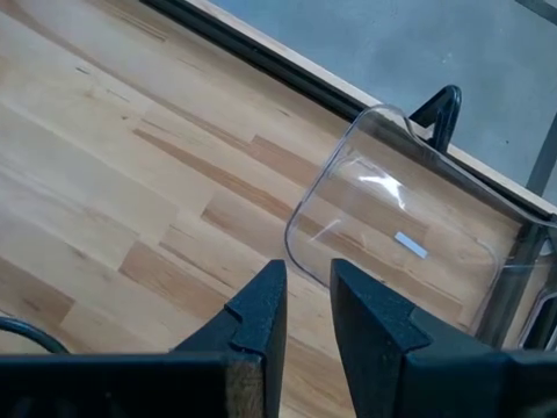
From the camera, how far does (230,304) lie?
0.075m

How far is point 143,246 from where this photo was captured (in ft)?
1.296

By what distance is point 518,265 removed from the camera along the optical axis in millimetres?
428

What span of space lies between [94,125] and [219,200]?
0.529 feet

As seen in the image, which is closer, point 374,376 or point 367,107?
point 374,376

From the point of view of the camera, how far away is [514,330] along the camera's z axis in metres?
0.409

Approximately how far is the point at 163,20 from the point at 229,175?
0.205 m

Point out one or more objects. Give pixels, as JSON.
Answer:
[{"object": "clear basket", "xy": [432, 232]}]

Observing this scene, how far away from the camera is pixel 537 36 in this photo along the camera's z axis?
1.548 metres

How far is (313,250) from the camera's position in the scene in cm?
41.6

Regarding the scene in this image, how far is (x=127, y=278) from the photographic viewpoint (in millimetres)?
388

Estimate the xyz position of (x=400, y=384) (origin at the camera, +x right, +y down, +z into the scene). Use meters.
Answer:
(0.020, 0.029, 0.061)

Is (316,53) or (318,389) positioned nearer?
(318,389)

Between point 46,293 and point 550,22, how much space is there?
202.1 centimetres

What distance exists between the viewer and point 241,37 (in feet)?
1.435

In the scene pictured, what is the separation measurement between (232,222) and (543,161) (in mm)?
1499

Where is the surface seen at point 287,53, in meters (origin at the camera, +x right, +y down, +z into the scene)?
(0.010, -0.183, 0.443)

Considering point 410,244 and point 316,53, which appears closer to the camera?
point 410,244
